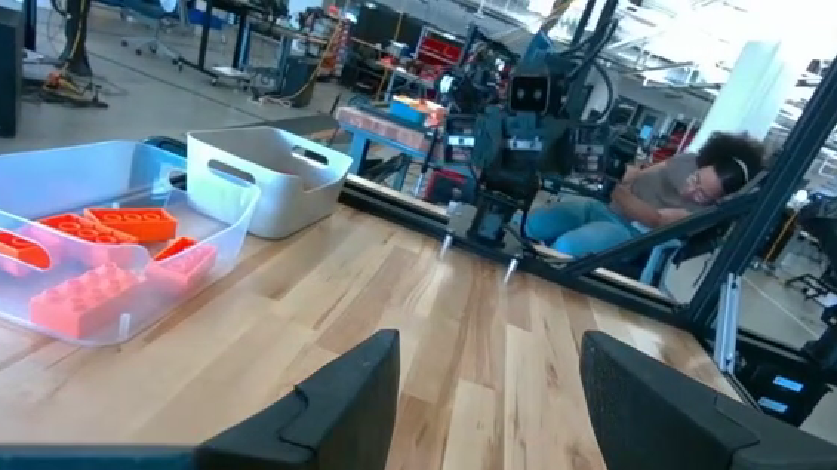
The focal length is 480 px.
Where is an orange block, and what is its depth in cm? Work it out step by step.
Pixel: (77, 306)
Edge pixels: (41, 324), (141, 280)
Span in the image = sqrt((141 - 41)**2 + (324 - 280)**2) = 109 px
Real span ~ 6.6 cm
Depth = focal length * real span / span in the image = 480 * 6.6 / 109 = 29.1 cm
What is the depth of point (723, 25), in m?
3.743
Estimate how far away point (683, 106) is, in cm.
391.6
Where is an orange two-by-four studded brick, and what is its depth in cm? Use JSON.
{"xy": [9, 245], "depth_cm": 28.5}
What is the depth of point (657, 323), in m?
0.751
